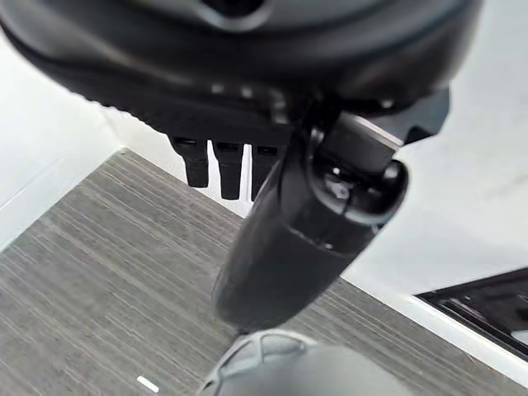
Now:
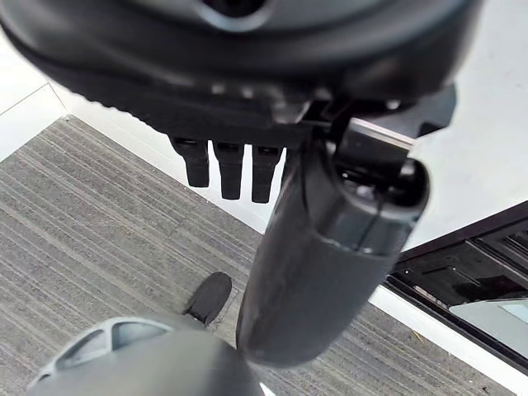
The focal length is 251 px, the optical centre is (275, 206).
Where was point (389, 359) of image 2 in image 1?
[443, 382]
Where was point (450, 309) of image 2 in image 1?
[511, 333]
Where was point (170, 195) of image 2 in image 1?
[219, 222]
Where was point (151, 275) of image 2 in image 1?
[205, 300]
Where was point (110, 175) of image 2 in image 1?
[164, 204]
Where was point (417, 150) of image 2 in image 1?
[501, 191]
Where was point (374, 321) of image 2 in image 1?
[424, 344]
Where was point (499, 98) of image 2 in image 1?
out of view
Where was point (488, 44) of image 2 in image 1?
out of view
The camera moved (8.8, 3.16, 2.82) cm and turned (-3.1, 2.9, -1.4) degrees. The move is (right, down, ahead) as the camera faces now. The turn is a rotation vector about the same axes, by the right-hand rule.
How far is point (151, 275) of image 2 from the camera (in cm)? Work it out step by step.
In image 1: (205, 300)
Lens distortion: small
With the camera's turn undone = (205, 300) rotated by (3.1, -2.9, 1.4) degrees = (190, 284)
Shift in x = 190 − 151 = 39 px
Pixels from centre = 190 − 275 = -85 px
Depth = (focal length × move right − pixels from centre × move ahead) ÷ shift = (251 × 8.8 − (-85) × 2.82) ÷ 39 = (2208.8 − (-239.7)) ÷ 39 = 2448.5 ÷ 39 = 62.8 cm
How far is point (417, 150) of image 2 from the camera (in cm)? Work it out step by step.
In image 1: (501, 191)
Lens distortion: small
With the camera's turn undone = (501, 191) rotated by (3.1, -2.9, 1.4) degrees = (480, 183)
Shift in x = 480 − 417 = 63 px
Pixels from centre = 480 − 275 = 205 px
Depth = (focal length × move right − pixels from centre × move ahead) ÷ shift = (251 × 8.8 − 205 × 2.82) ÷ 63 = (2208.8 − 578.1) ÷ 63 = 1630.7 ÷ 63 = 25.9 cm
